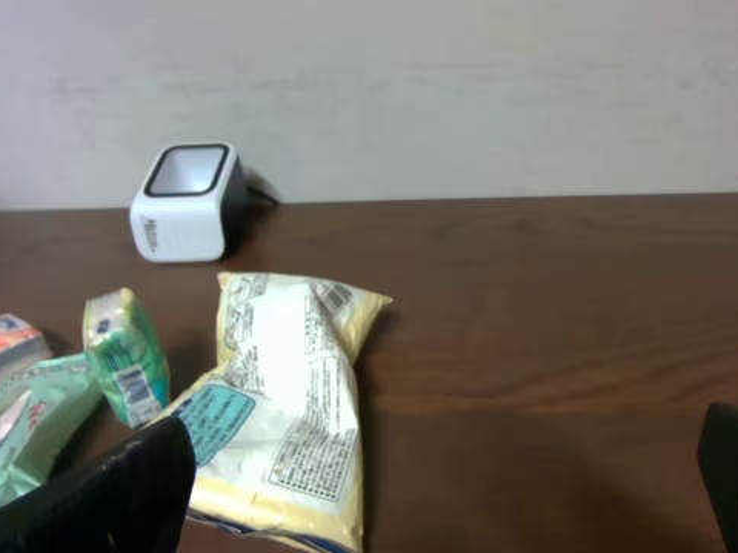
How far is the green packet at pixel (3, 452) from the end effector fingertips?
The green packet at pixel (3, 452) is 0.293 m away.
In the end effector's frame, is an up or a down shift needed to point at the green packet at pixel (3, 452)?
For pointing at the green packet at pixel (3, 452), the required vertical shift in the tool frame is down.
